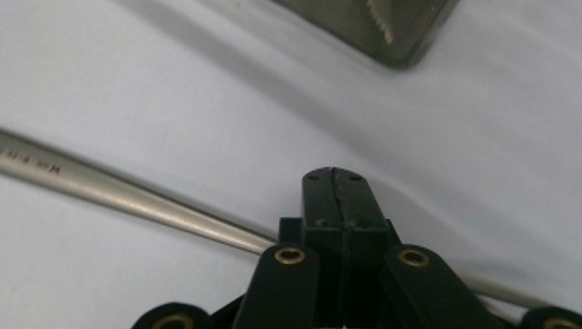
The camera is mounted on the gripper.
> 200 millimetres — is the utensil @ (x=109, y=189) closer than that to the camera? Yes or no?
yes
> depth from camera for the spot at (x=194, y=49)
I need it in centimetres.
13
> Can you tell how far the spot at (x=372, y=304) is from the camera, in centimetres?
8
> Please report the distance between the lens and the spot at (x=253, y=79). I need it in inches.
5
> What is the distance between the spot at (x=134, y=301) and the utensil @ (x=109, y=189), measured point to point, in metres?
0.04
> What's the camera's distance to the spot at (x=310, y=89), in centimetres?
12
